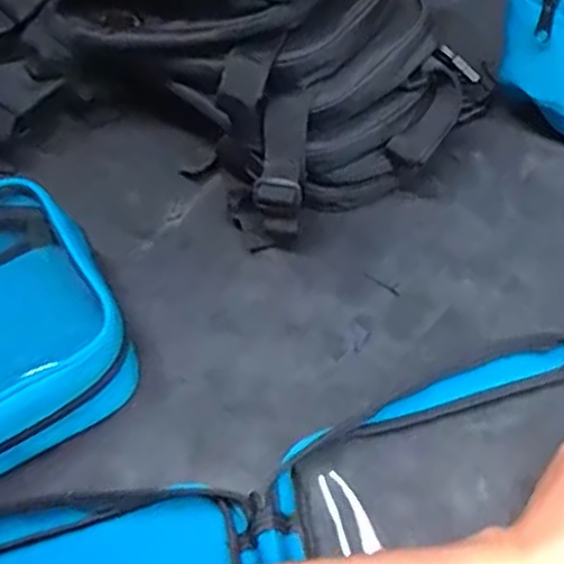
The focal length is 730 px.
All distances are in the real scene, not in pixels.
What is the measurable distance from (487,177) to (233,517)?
1.044ft

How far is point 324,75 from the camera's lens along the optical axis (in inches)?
20.39

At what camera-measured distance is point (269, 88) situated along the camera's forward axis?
513 mm

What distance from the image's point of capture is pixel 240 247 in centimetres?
56.6

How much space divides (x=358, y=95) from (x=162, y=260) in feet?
0.639

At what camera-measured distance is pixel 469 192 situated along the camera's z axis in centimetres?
56.6

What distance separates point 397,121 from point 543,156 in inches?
5.20

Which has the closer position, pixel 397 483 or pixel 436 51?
pixel 397 483

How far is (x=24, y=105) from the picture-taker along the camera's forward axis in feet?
2.032

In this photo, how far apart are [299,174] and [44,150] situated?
258mm

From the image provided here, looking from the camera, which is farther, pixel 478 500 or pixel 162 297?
pixel 162 297

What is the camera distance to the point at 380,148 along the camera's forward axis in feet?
1.779

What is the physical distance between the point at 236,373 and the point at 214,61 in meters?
0.224

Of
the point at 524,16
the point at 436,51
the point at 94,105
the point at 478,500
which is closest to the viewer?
the point at 478,500

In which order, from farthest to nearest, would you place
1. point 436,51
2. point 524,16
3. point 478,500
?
1. point 436,51
2. point 524,16
3. point 478,500

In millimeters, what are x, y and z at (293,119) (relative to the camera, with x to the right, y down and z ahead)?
(9, -114, 516)

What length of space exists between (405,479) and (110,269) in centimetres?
28.7

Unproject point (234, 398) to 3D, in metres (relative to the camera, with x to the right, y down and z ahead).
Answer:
(-0.030, 0.079, 0.508)

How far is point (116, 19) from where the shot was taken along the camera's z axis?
0.577 metres

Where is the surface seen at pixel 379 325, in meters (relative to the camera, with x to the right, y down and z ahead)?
(0.071, 0.031, 0.518)

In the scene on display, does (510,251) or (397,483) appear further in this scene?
(510,251)

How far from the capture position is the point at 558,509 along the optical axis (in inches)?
14.55

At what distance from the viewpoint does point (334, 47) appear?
513mm
